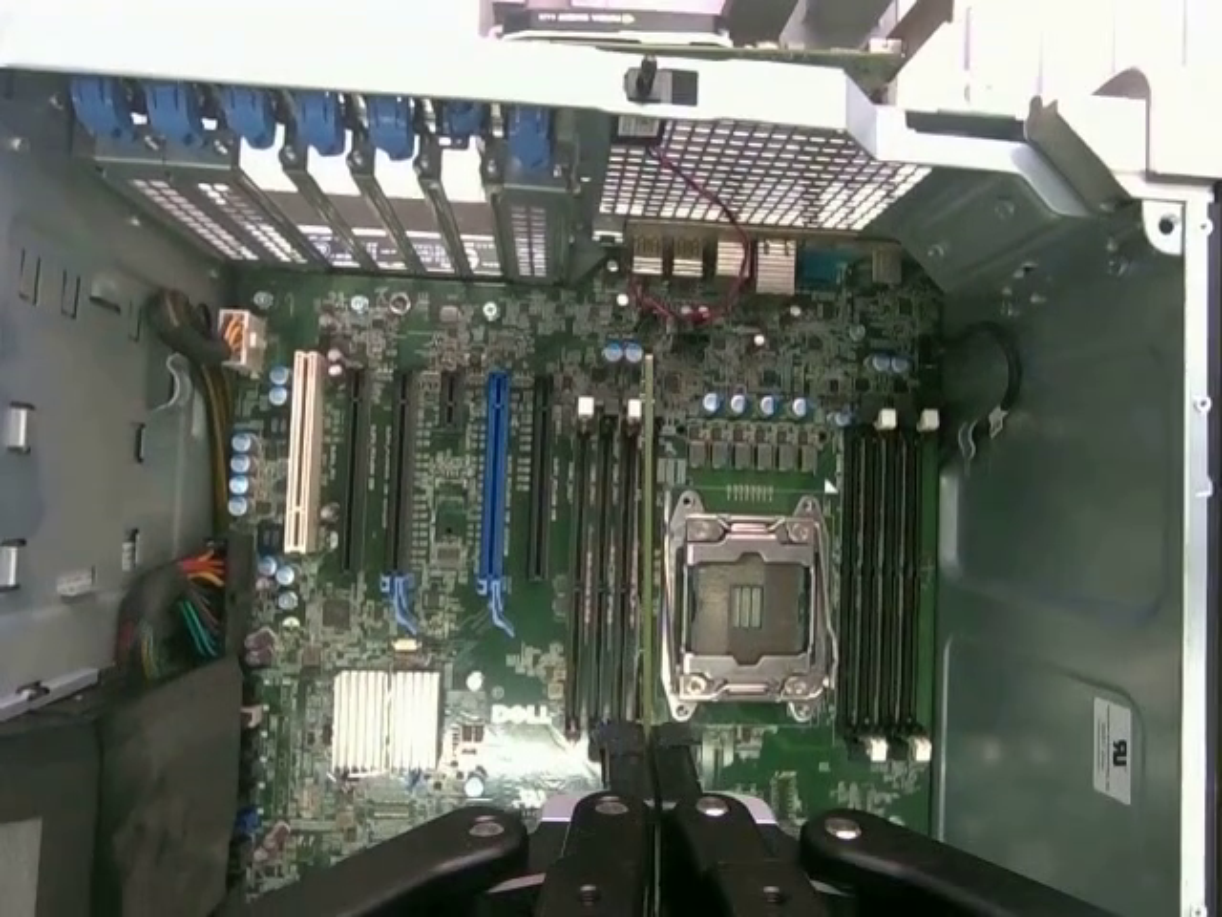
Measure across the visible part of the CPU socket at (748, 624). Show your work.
Real span: about 8.3 cm
Edges: (748, 516), (748, 702)
Span in pixels = 702 - 516 = 186 px
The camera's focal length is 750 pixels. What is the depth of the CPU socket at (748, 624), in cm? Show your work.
Depth = focal length * real span / span in pixels = 750 * 8.3 / 186 = 33.5 cm
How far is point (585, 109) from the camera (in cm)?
19.7
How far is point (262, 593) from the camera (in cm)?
32.5
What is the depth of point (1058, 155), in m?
0.22
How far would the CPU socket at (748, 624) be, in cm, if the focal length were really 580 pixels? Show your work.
Depth = focal length * real span / span in pixels = 580 * 8.3 / 186 = 25.9 cm
